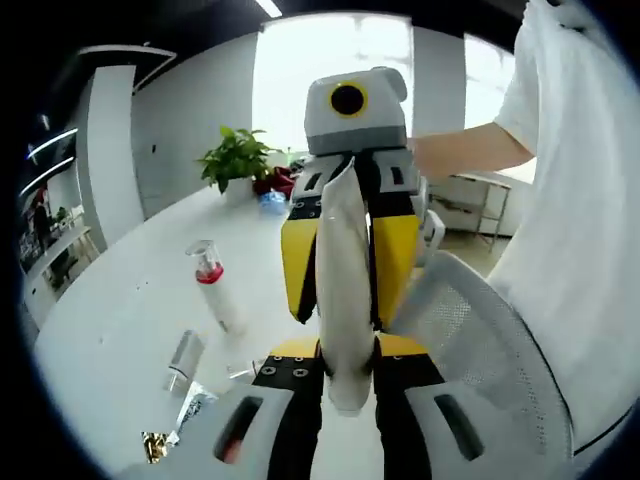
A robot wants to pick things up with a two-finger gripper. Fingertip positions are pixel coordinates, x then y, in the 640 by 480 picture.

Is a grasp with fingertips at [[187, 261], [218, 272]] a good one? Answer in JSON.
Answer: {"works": true}

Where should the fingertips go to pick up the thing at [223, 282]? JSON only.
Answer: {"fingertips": [[186, 274], [226, 258]]}

